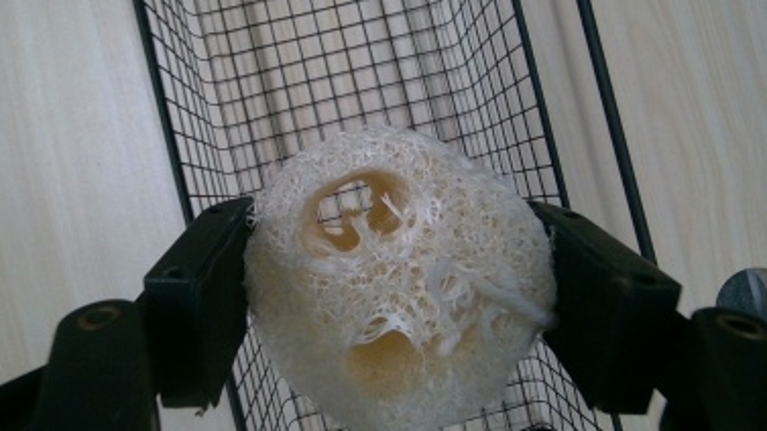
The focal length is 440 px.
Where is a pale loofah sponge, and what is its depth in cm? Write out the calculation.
Pixel: (401, 293)
Edge pixels: (266, 187), (512, 368)
Apparent size = √((512 - 266)² + (368 - 187)²) = 305 px
True size ≈ 5.7 cm
Distance = focal length · true size / apparent size = 440 · 5.7 / 305 = 8.2 cm
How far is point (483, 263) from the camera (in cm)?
7.8
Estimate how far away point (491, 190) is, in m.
0.081
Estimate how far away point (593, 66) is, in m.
0.249
